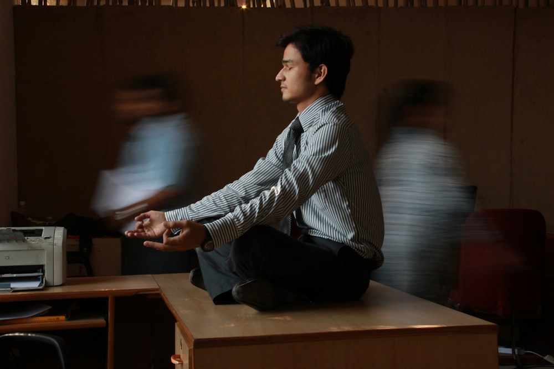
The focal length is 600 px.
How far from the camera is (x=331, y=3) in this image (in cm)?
551

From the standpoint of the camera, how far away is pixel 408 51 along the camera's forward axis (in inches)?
214

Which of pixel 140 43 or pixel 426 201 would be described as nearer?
pixel 426 201

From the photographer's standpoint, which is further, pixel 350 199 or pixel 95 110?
pixel 95 110

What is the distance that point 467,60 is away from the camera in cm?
547

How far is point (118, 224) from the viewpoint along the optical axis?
4145 millimetres

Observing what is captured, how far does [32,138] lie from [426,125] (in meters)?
3.55

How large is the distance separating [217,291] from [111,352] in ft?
3.53

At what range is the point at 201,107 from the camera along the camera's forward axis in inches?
207

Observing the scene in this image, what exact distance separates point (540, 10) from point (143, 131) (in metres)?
4.01

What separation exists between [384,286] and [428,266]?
0.88ft

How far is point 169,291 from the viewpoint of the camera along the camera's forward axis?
2342 millimetres

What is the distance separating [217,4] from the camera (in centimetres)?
532

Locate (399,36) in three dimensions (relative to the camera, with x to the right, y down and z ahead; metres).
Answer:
(1.11, -1.34, 5.42)

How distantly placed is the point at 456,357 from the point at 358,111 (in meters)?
3.95

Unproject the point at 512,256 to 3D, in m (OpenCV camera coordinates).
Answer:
(1.32, 0.41, 3.37)

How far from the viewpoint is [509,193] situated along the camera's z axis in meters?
5.47

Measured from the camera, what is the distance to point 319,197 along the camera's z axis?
201cm

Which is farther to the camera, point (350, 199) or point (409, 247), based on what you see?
point (409, 247)

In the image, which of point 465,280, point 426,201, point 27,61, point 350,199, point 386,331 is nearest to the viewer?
point 386,331

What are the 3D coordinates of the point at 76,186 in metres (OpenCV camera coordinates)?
(-1.69, 0.01, 5.05)

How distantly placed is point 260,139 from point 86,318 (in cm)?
282

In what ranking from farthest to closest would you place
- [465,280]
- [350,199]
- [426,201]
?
[465,280] → [426,201] → [350,199]
